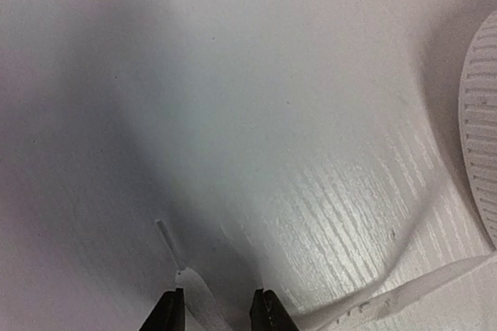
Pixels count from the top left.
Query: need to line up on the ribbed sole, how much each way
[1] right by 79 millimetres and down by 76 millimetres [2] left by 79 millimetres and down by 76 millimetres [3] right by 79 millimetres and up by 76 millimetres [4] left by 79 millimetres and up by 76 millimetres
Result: 3
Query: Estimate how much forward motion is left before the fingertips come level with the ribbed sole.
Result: 7 millimetres
